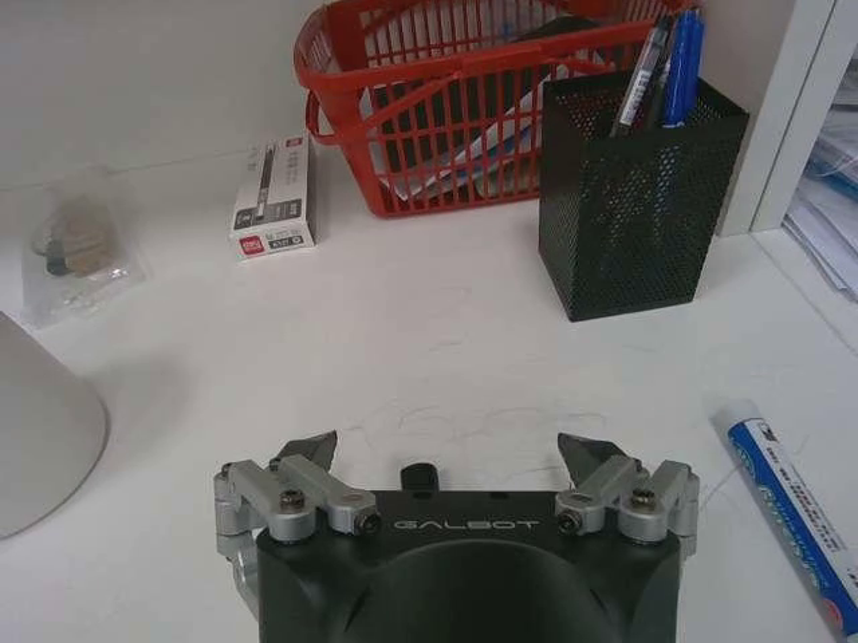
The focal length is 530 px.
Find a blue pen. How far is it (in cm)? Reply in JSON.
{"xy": [791, 516], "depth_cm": 19.8}
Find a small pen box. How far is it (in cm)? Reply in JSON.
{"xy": [275, 194], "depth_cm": 40.5}
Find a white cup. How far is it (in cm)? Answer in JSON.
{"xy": [40, 417], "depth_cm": 24.5}
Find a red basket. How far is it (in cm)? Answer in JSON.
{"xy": [443, 106], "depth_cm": 32.5}
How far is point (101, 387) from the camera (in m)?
0.31
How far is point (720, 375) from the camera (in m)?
0.26
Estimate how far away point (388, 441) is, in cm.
26.2
